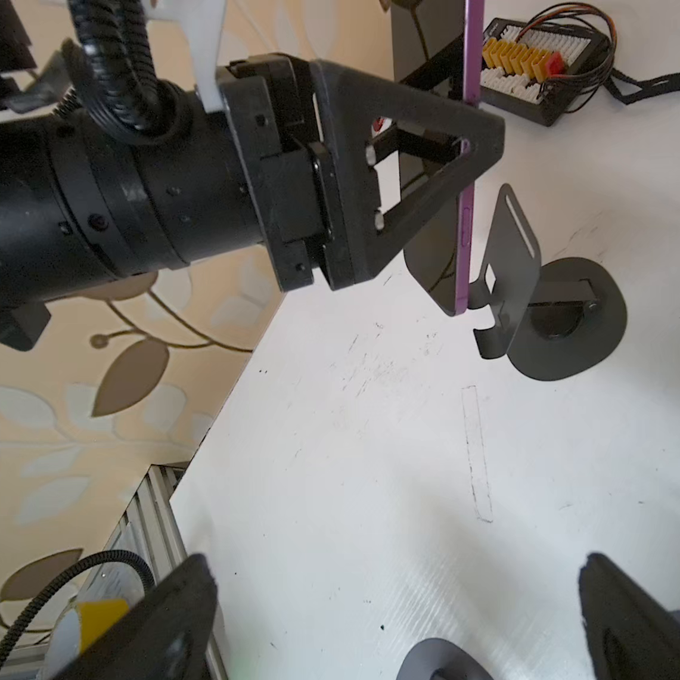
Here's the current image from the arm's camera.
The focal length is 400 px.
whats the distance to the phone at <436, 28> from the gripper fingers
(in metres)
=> ~0.183 metres
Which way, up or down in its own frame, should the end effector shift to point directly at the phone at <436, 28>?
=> up
